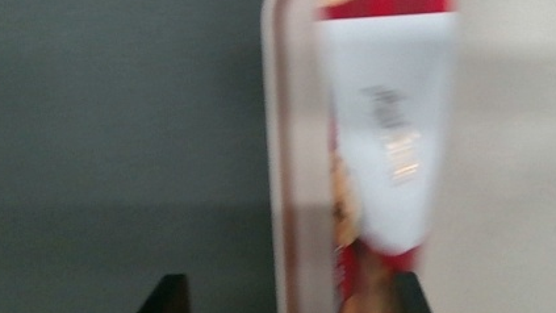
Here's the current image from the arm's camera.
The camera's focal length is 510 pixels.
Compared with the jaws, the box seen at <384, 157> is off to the right.
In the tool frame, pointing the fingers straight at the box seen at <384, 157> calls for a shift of 3.9 cm right and 2.9 cm up.
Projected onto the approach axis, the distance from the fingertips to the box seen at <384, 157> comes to 6.0 cm.
